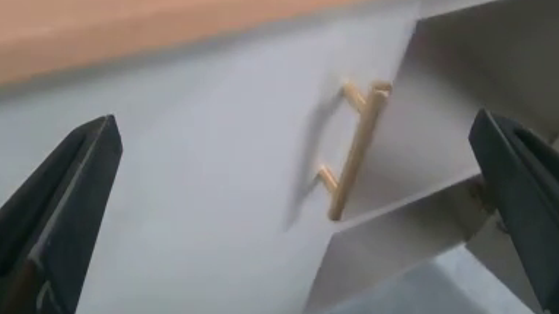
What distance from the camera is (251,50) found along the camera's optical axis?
0.208m

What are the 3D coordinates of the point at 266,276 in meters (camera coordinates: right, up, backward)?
(-0.014, -0.118, -0.474)

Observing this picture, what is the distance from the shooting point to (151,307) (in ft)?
1.294

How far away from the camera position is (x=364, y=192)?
544mm

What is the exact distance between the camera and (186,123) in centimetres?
22.5

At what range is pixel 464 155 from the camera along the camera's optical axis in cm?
59.3

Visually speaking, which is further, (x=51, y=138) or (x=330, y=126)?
(x=330, y=126)

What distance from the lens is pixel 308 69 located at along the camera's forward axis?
24.0cm

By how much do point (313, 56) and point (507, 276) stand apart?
2.193 feet

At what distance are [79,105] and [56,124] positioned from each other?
1.1cm

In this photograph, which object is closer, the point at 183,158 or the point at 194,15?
the point at 194,15

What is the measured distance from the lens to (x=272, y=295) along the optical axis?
535 millimetres

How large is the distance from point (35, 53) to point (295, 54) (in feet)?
0.408

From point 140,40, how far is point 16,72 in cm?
3.6

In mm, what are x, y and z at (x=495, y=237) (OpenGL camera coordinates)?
(335, -124, -750)

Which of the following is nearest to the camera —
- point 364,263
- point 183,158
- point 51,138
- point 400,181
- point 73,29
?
point 73,29

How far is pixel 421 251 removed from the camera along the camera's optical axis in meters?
0.795

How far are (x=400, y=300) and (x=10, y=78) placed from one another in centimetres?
92.9

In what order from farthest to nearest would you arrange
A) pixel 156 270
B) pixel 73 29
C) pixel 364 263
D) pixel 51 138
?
pixel 364 263, pixel 156 270, pixel 51 138, pixel 73 29

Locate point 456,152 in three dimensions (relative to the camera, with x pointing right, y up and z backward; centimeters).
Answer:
(21.7, 0.6, -59.4)

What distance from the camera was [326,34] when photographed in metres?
0.226

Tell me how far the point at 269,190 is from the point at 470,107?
1.390 feet

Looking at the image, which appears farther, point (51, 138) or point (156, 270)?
point (156, 270)
